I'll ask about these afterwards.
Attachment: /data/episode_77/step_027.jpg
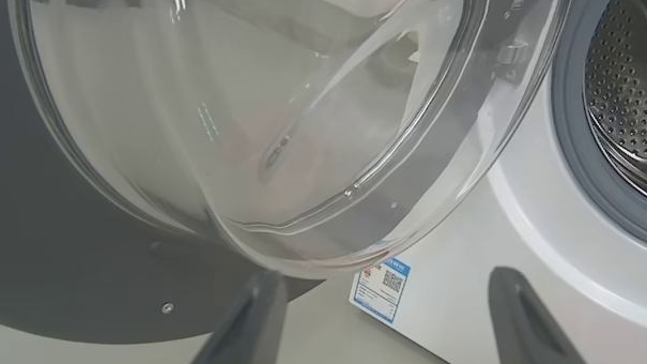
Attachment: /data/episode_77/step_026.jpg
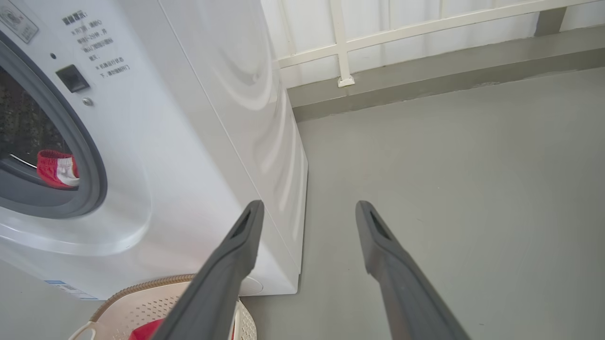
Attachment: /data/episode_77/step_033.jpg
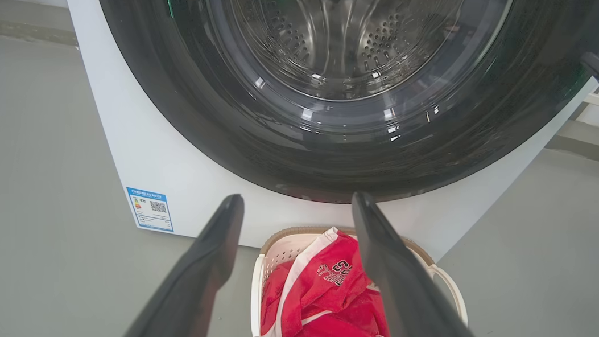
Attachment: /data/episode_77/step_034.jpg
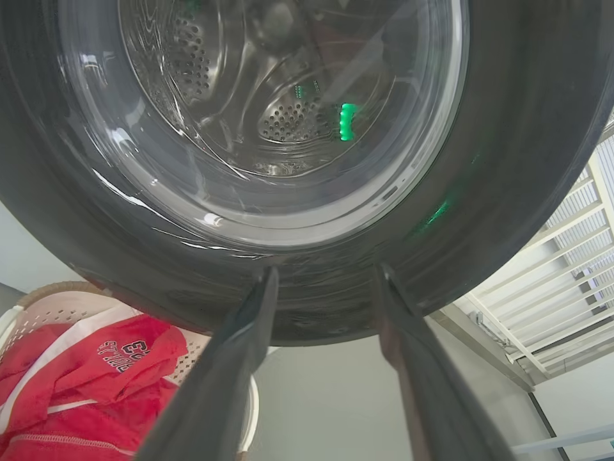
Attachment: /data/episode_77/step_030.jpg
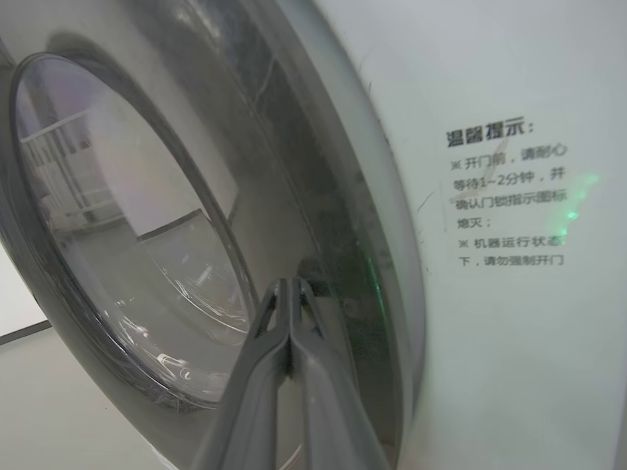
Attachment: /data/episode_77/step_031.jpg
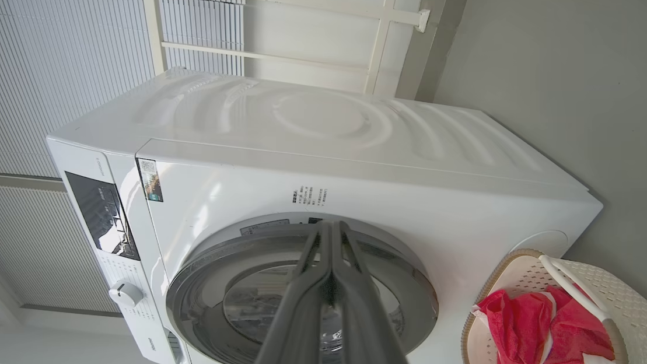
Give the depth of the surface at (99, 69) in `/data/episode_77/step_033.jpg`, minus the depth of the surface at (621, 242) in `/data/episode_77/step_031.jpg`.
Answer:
-0.085 metres
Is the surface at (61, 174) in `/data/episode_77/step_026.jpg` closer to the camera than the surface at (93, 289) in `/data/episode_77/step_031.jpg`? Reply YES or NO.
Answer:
YES
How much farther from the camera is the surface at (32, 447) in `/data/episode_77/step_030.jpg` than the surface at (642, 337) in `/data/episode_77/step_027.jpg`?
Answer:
0.185 metres
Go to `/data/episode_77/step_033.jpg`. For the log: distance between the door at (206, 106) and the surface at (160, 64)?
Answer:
About 0.063 metres
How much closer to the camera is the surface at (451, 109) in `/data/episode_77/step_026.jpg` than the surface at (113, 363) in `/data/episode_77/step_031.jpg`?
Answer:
0.942 metres
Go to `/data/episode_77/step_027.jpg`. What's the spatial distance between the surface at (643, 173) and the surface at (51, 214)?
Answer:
About 0.503 metres
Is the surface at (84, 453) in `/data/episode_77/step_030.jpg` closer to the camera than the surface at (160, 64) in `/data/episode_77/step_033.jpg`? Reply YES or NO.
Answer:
NO
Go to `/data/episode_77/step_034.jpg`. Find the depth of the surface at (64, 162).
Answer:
About 0.269 metres
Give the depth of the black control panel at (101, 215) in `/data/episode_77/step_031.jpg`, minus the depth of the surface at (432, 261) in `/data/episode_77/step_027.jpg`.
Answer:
-0.200 metres
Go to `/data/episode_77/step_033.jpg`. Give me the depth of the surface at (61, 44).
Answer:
About 0.974 metres
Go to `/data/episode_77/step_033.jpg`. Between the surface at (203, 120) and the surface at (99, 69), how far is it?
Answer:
About 0.143 metres
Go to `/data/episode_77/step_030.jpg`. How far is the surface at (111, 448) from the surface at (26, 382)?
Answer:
About 0.422 metres
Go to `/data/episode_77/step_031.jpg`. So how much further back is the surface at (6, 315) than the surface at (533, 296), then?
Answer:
About 1.326 metres
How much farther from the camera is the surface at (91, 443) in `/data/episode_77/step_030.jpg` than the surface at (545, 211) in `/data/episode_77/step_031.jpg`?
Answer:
0.258 metres
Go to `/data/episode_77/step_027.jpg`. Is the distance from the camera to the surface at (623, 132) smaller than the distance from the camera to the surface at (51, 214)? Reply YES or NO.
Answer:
NO
